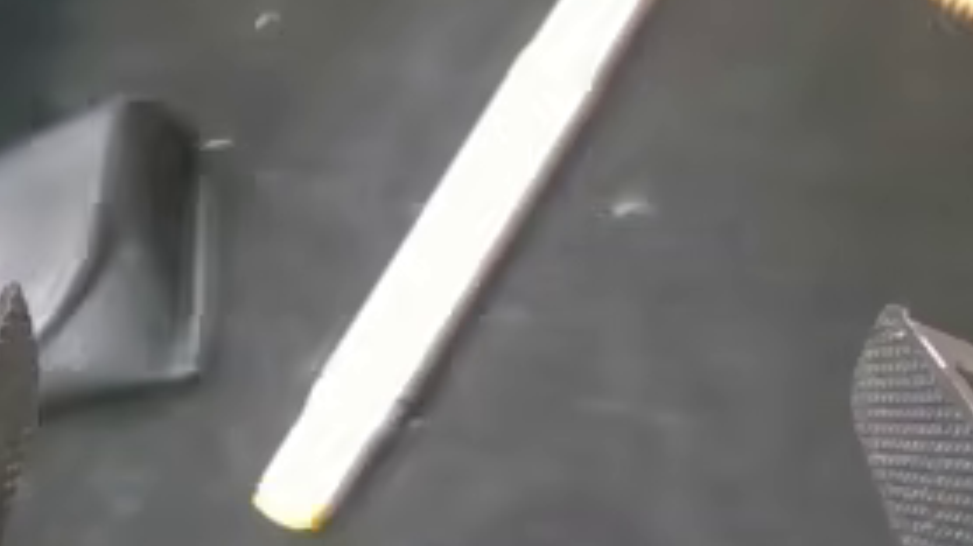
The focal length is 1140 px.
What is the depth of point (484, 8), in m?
0.29
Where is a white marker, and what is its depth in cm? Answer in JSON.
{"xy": [495, 176], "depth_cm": 26.6}
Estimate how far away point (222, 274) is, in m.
0.30
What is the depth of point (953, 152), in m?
0.23
